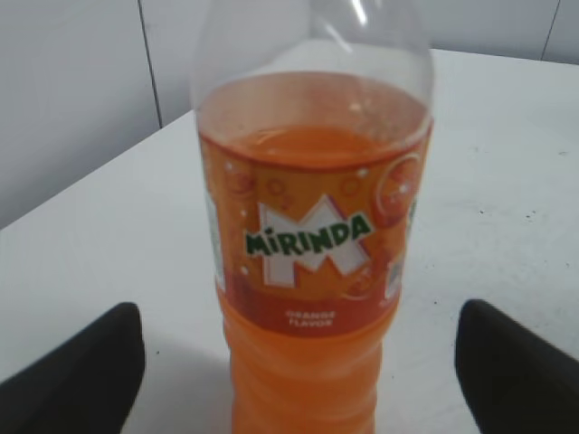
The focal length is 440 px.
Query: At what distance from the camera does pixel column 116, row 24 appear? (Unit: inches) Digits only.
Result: 16.7
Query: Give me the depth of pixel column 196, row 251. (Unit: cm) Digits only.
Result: 29.1
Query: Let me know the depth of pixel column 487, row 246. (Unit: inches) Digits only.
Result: 11.7
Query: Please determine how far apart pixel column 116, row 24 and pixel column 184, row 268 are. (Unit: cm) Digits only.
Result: 27.3
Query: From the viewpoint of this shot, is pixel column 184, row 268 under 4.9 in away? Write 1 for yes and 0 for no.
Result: 0
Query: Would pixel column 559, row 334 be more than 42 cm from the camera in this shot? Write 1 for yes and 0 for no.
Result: 0
